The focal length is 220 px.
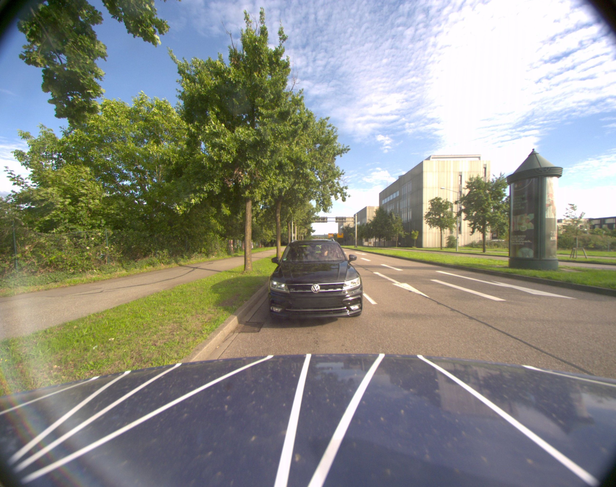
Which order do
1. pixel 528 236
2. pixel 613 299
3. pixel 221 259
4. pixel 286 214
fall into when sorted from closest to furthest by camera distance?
pixel 613 299 → pixel 528 236 → pixel 221 259 → pixel 286 214

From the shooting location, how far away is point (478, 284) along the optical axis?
785 centimetres

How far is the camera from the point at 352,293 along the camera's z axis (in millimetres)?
4069

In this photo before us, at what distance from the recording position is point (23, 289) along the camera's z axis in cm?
596

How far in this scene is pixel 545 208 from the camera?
906cm

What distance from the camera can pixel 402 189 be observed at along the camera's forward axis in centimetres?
7159

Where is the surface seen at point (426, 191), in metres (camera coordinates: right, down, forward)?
(31.51, -14.53, 57.87)

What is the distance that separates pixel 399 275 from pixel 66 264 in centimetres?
1260

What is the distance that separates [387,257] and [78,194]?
69.9 ft

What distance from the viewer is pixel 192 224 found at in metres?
14.2

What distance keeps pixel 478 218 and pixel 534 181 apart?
84.8 feet

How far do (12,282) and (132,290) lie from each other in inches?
102

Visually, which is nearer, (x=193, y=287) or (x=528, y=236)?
(x=193, y=287)

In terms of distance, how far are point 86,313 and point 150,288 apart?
2.73 metres

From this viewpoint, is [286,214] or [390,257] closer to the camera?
[390,257]

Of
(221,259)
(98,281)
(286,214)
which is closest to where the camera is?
(98,281)

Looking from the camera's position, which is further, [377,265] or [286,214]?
[286,214]

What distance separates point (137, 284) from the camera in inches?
316

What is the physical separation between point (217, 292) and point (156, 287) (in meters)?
2.45

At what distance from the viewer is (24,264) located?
6126 millimetres

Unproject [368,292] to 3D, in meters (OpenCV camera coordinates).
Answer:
(1.96, 1.53, 7.12)

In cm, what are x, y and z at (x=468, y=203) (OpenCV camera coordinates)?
(2178, -579, 2962)

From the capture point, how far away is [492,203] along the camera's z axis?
26830mm
